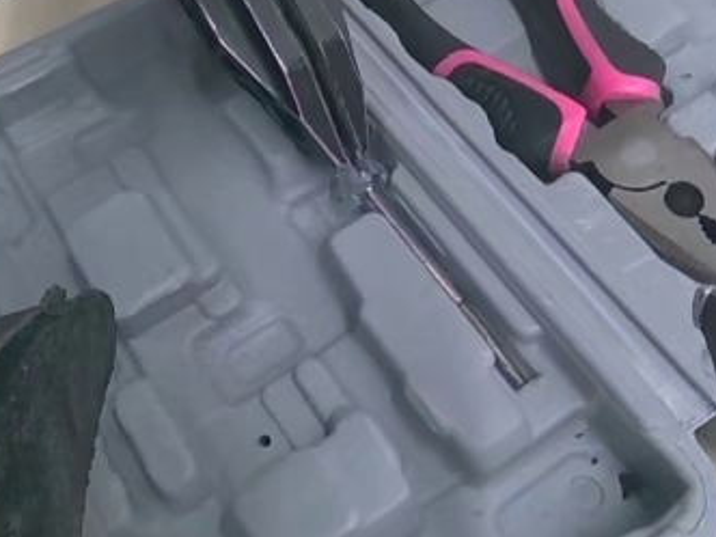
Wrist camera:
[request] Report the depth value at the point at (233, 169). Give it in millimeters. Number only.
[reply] 217
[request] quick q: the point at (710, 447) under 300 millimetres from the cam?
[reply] Yes
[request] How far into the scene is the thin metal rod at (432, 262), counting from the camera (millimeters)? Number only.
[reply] 199
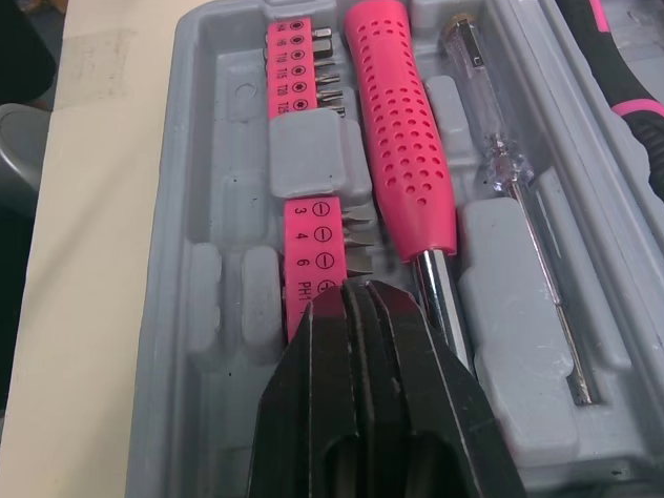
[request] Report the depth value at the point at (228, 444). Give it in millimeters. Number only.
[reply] 92
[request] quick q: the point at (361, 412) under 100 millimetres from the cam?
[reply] Yes
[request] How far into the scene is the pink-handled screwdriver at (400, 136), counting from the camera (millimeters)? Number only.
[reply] 112
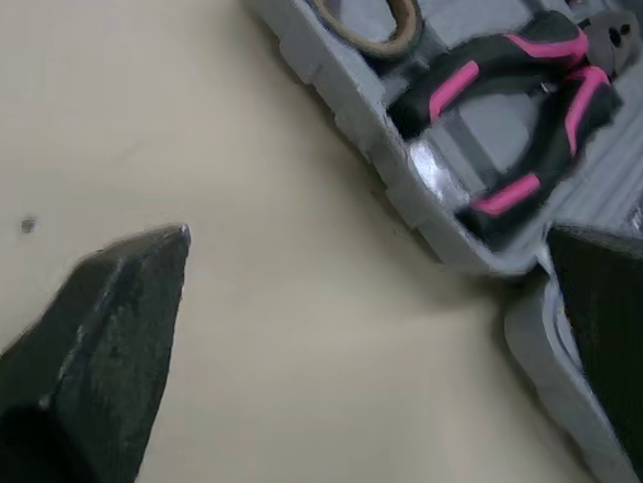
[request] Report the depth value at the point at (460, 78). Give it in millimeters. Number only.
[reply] 145
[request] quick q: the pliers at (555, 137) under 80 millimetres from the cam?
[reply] No
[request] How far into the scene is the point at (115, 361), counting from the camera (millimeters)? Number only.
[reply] 67
